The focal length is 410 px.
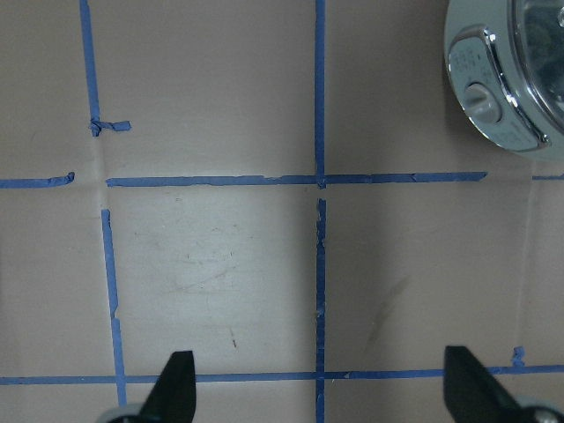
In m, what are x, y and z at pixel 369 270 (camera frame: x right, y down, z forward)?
(0.096, 0.068, 0.468)

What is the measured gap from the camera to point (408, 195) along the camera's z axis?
17.82 inches

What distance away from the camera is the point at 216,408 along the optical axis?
0.497m

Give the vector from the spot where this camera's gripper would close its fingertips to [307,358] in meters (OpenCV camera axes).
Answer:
(0.014, 0.118, 0.327)

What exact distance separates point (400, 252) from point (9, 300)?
45.3 centimetres

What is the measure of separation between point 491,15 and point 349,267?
27.9cm

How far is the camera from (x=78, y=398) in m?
0.492

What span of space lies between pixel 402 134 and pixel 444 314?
0.713ft

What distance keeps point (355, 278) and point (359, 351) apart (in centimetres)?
9.1

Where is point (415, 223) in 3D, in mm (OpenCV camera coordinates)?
(146, 14, 459)

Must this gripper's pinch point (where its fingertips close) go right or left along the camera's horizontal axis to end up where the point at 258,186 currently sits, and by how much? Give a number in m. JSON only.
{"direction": "left", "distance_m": 0.042}

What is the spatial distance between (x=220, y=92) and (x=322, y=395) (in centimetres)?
37.4

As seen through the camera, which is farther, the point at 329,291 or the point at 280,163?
the point at 329,291

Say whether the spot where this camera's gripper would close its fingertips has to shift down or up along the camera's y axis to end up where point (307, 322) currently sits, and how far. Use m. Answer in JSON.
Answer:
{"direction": "down", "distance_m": 0.073}

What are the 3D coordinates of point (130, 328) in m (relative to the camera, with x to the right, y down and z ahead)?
(-0.181, 0.137, 0.476)

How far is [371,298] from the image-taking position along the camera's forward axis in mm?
475

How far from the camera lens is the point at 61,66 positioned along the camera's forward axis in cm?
42.0

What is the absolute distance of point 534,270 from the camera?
47.2 cm

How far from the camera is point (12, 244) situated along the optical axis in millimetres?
455

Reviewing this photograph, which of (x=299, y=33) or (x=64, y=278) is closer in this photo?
(x=299, y=33)

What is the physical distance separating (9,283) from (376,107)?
456 millimetres

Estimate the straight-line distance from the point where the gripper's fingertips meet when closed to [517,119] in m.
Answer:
0.275

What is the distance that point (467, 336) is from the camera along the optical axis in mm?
486

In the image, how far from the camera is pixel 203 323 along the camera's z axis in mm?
477

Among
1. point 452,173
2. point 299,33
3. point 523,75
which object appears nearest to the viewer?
point 523,75

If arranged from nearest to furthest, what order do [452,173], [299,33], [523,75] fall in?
1. [523,75]
2. [299,33]
3. [452,173]
